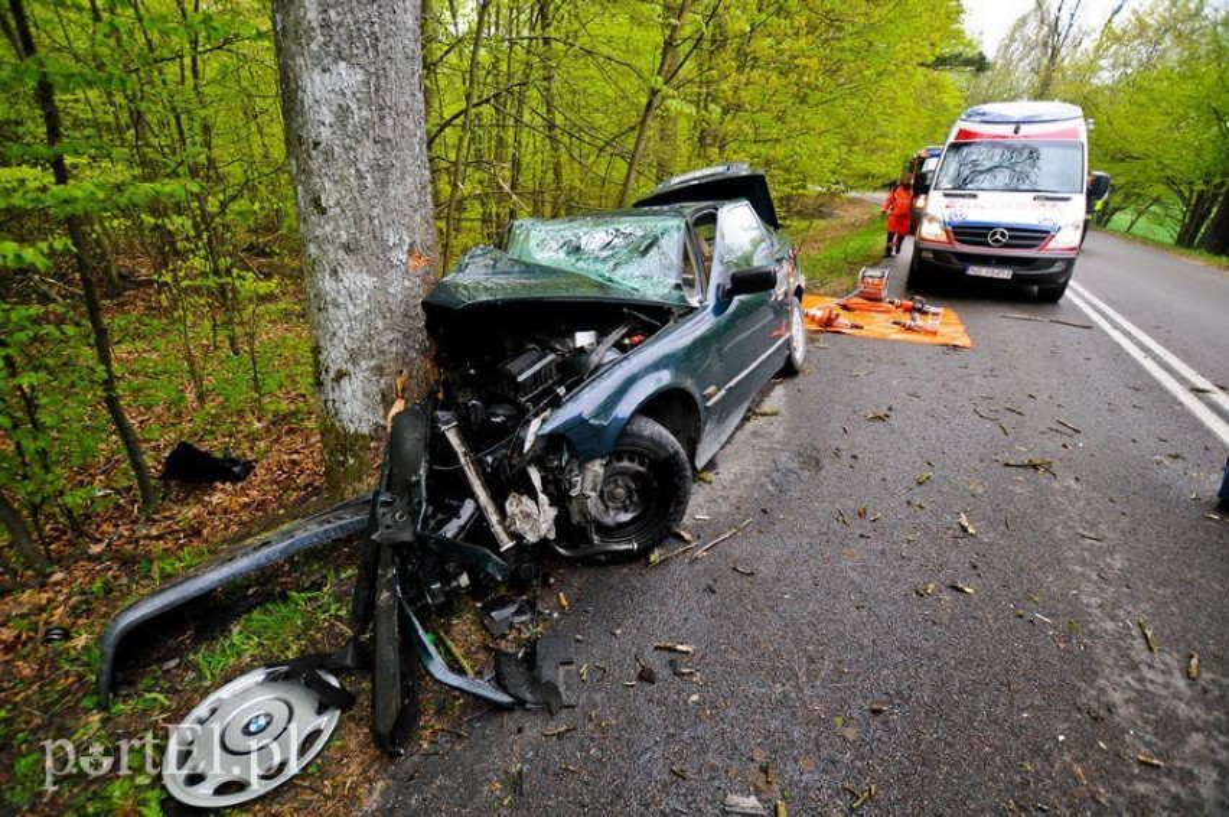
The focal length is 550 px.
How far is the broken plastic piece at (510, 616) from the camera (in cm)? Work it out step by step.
Edge pixels: (484, 626), (530, 600)
Real size ≈ 23.9 cm
Size in the image = √((530 - 484)² + (626 - 600)²) = 53 px
Depth = focal length · real size / size in the image = 550 · 23.9 / 53 = 248.0 cm
